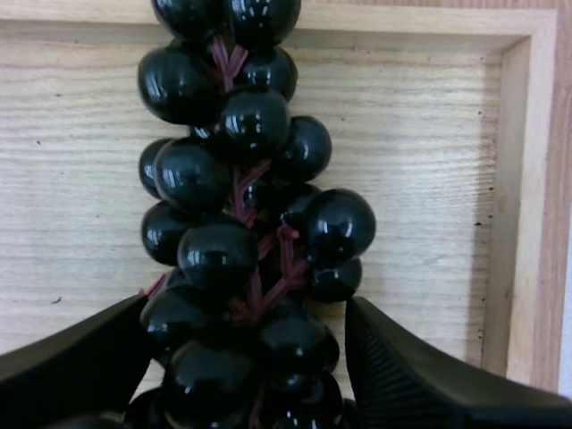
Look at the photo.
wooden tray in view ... Yes.
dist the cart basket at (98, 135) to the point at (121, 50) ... Not in this picture.
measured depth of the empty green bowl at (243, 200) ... Empty green bowl not found.
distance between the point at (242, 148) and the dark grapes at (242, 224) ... 0.8 in.
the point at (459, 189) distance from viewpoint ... 5.1 in.
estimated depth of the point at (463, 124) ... 5.0 in.
